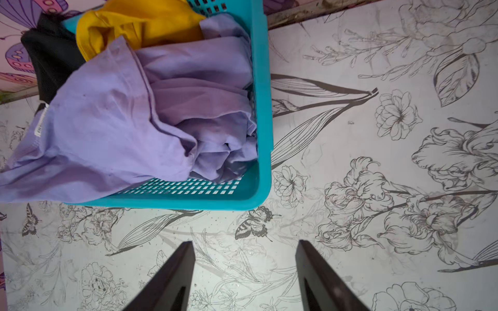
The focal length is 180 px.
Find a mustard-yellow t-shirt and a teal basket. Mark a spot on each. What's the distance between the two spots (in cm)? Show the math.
Mustard-yellow t-shirt: pixel (151, 23), depth ≈ 21.2 cm
Teal basket: pixel (239, 195), depth ≈ 21.0 cm
Difference across the image ≈ 22.2 cm
Depth difference = 21.2 - 21.0 = 0.2 cm
Straight-line distance = sqrt(difference across the image^2 + depth difference^2) = sqrt(22.2^2 + 0.2^2) = 22.2 cm
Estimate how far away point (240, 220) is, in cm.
31.3
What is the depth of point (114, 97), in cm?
19.4
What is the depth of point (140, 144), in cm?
19.4
